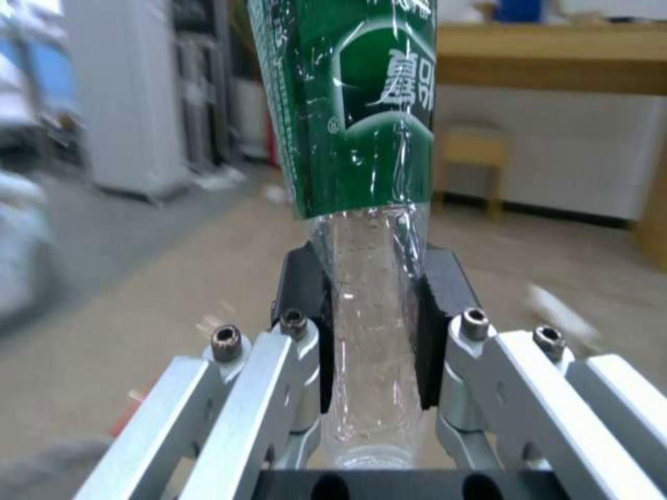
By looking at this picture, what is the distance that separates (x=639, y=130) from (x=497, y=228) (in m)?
0.838

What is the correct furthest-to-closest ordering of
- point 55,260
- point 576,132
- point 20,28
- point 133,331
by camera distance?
point 20,28 → point 576,132 → point 55,260 → point 133,331

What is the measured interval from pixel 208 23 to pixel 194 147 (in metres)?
0.810

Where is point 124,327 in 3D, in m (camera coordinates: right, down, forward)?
(-0.737, 0.199, 1.176)

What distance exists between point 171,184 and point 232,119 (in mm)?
856

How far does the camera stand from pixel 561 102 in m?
1.939

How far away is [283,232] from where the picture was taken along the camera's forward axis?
181.3 centimetres

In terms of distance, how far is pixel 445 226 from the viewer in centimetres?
194.6

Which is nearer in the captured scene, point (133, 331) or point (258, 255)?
point (133, 331)

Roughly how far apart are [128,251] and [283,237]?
0.739 metres

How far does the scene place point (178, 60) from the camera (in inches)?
90.88

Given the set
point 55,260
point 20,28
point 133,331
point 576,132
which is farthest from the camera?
point 20,28

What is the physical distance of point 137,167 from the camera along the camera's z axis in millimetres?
2078

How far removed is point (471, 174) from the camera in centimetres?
216.7

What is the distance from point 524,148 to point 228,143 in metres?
2.176

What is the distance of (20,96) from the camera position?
2.559 metres

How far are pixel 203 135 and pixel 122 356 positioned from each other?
5.837ft

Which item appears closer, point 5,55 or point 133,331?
point 133,331

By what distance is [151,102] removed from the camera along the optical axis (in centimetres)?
201.1

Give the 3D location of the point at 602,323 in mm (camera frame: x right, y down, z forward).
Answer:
(1004, 202, 1265)

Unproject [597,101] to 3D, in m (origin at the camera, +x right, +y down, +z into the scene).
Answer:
(1.460, -0.631, 1.880)

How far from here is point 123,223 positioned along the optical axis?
1.860 metres

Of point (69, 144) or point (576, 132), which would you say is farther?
point (69, 144)
